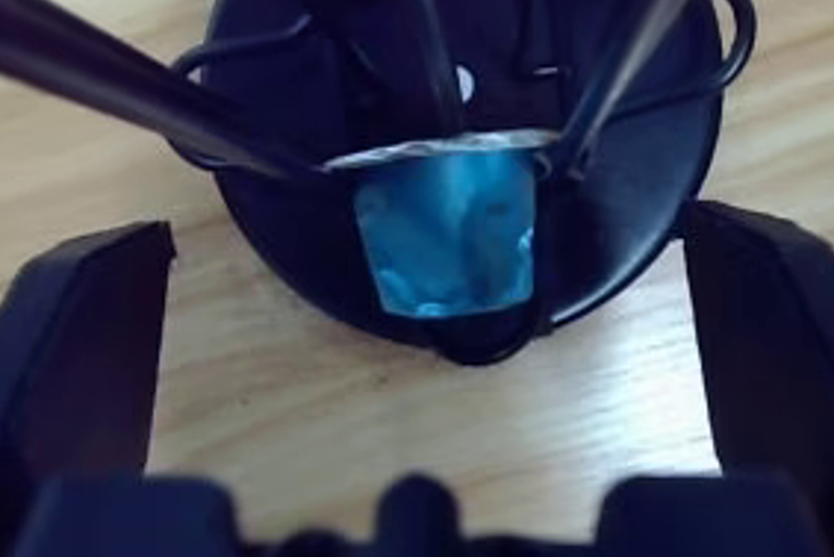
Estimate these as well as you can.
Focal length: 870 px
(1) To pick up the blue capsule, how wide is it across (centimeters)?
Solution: Approx. 2.6 centimetres.
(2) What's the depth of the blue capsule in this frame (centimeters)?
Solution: Approx. 12.3 centimetres.
